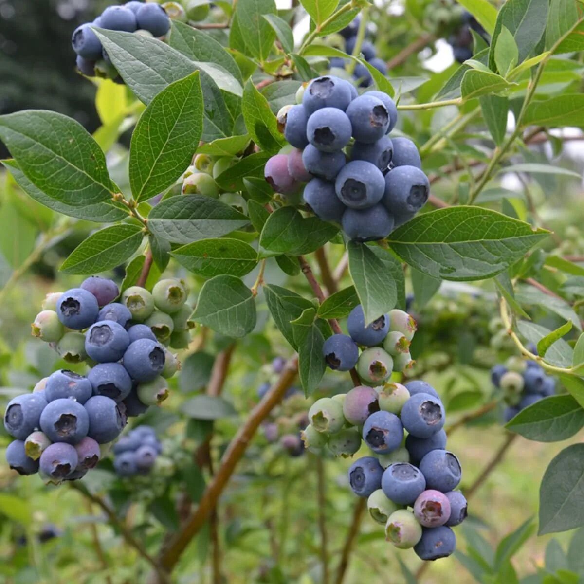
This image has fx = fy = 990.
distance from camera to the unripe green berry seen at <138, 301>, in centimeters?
32.0 centimeters.
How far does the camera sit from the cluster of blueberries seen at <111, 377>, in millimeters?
Close to 304 millimeters.
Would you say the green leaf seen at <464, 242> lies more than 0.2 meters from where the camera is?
Yep.
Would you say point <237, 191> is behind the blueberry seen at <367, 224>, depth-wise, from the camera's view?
Yep.
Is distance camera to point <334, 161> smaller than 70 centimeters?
Yep.
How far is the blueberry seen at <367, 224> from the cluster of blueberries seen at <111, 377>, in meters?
0.091 meters
